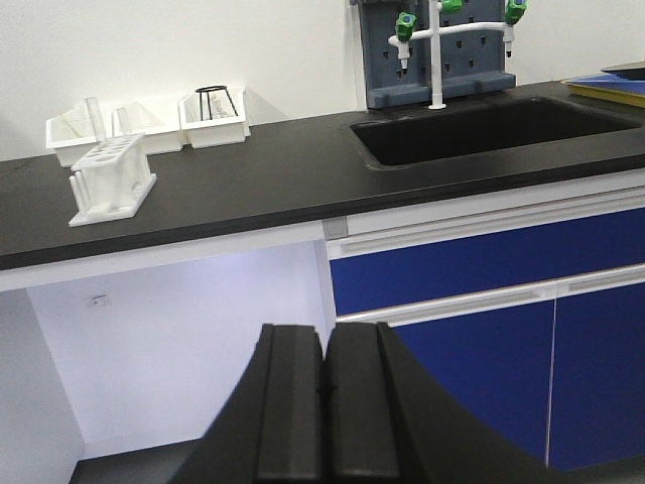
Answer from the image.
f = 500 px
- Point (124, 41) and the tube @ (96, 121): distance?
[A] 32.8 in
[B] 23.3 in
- B
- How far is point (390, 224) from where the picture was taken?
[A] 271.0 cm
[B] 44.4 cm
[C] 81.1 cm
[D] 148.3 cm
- C
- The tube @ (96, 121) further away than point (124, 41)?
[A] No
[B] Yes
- A
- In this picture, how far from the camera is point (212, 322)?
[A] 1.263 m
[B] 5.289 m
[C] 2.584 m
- A
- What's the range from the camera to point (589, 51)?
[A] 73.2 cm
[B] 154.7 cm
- B
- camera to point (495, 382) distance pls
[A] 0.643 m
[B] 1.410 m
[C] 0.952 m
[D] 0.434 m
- C
